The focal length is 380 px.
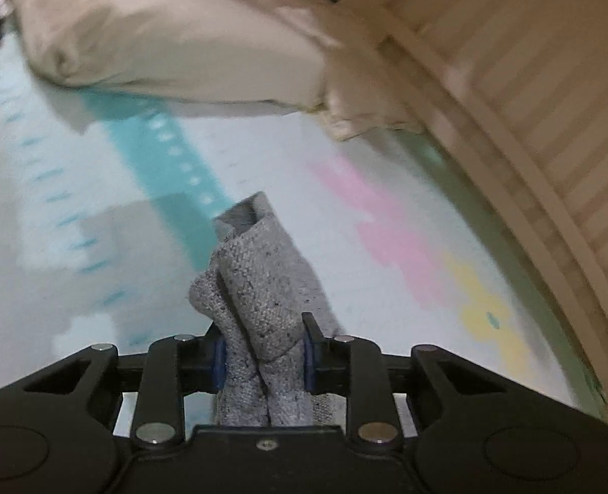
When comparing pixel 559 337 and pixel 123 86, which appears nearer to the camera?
pixel 123 86

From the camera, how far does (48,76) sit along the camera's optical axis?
11.19 inches

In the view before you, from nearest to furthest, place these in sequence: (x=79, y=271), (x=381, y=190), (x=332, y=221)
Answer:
(x=79, y=271), (x=332, y=221), (x=381, y=190)

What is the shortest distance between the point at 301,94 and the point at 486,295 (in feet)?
1.96

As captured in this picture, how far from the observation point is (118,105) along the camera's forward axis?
0.35 metres

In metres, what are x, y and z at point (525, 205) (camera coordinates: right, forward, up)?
(0.780, 1.153, 0.141)

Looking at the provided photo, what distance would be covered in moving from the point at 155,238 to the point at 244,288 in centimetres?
17.5

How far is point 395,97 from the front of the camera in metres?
1.19

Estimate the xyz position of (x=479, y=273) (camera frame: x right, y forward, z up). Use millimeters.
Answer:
(434, 862, -64)

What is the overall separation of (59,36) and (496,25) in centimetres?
137.1

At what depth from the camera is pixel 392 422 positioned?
0.217ft

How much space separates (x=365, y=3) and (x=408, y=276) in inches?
41.82

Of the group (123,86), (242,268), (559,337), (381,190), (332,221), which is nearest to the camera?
(242,268)

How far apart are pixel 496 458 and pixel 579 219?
4.595 ft

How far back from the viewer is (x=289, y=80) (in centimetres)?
59.2

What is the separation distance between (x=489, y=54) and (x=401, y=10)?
1.228 ft

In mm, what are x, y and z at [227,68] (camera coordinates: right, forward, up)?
(-96, 449, 235)

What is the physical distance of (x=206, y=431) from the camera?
6.2cm

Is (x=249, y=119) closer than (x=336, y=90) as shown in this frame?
Yes

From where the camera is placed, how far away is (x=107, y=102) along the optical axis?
1.106 feet

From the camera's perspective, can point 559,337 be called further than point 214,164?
Yes

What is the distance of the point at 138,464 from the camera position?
51 millimetres

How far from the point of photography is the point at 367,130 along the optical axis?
907mm
